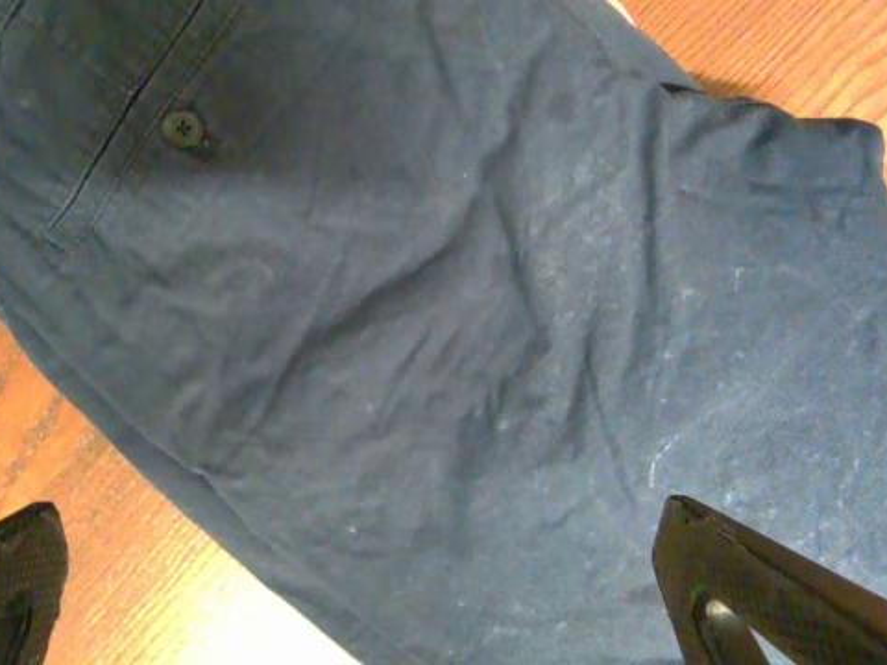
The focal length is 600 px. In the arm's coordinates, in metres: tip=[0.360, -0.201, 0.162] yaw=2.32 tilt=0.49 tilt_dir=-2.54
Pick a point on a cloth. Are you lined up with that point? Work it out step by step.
Cloth: pixel (457, 292)
Going straight down, the gripper lands at: (326, 435)
Gap right in the image: about 0.053 m
Gap up in the image: about 0.059 m
Image right, in the arm's axes = (cos(yaw), sin(yaw)) = (cos(2.32), sin(2.32)) = (-0.681, 0.732)
Image up, in the arm's axes = (-sin(yaw), cos(yaw)) = (-0.732, -0.681)
Move = gap right * image right + gap up * image up = 0.053 * (-0.681, 0.732) + 0.059 * (-0.732, -0.681) = (-0.079, -0.001) m
Target = tip + move = (0.360, -0.201) + (-0.079, -0.001) = (0.281, -0.202) m
Distance to move = sqrt((-0.079)^2 + (-0.001)^2) = 0.079 m
Lined up (within 0.02 m)? 0.079 >= 0.02, so no
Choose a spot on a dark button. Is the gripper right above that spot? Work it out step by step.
Dark button: pixel (182, 120)
Going straight down, the gripper lands at: (326, 435)
Gap right in the image: about -0.059 m
Gap up in the image: about 0.123 m
Image right, in the arm's axes = (cos(yaw), sin(yaw)) = (cos(2.32), sin(2.32)) = (-0.681, 0.732)
Image up, in the arm's axes = (-sin(yaw), cos(yaw)) = (-0.732, -0.681)
Move = gap right * image right + gap up * image up = -0.059 * (-0.681, 0.732) + 0.123 * (-0.732, -0.681) = (-0.050, -0.127) m
Target = tip + move = (0.360, -0.201) + (-0.050, -0.127) = (0.310, -0.328) m
Distance to move = sqrt((-0.050)^2 + (-0.127)^2) = 0.136 m
Lined up (within 0.02 m)? 0.136 >= 0.02, so no
